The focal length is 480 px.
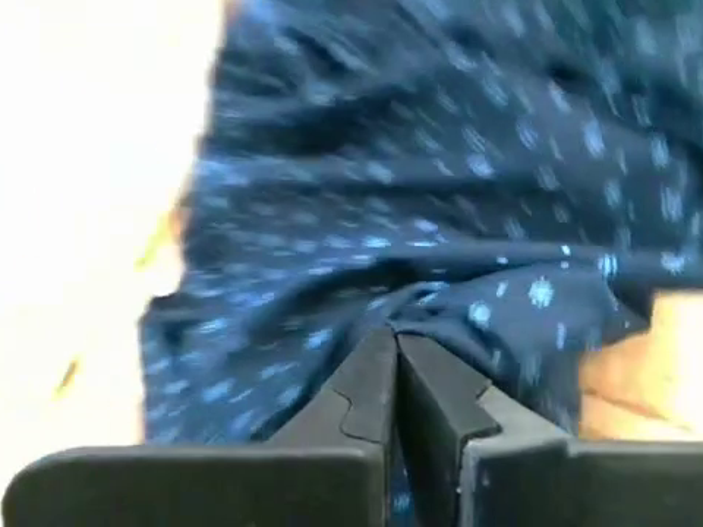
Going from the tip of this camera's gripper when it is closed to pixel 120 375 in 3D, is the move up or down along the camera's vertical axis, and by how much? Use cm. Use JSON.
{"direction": "down", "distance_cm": 4.1}

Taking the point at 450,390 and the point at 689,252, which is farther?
the point at 689,252

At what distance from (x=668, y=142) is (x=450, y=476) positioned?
0.137 meters

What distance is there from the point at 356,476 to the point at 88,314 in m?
0.294

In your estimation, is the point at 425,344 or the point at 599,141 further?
the point at 599,141

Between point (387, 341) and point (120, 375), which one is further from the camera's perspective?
point (120, 375)

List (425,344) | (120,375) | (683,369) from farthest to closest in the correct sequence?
(120,375) → (683,369) → (425,344)

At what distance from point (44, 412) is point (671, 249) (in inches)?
12.72

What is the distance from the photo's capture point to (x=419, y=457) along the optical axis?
3.18 inches

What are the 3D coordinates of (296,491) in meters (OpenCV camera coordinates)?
(-0.004, 0.017, 0.034)

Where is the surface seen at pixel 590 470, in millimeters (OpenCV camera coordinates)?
(17, 15, 34)

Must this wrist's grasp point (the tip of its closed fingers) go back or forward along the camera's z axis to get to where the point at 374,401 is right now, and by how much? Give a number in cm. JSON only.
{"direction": "back", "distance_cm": 4.1}

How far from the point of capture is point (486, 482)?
0.051 metres

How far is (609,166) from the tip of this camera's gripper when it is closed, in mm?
94

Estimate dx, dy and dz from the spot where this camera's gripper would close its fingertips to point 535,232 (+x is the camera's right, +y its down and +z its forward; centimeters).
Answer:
(5.1, -2.9, 4.8)

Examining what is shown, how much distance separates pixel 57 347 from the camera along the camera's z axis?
0.284m

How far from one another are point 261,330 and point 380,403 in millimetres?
106

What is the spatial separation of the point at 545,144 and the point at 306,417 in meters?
0.129

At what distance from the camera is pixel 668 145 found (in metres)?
0.148

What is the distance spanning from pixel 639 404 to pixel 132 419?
0.733 feet

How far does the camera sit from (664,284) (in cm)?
14.3

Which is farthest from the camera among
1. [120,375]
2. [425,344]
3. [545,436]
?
[120,375]

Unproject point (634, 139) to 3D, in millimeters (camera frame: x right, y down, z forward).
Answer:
(89, -39, 148)

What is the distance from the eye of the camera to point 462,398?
6.9 centimetres

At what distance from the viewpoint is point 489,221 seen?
0.531ft

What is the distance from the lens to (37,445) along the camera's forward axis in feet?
0.889

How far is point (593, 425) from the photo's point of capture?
14.2 cm
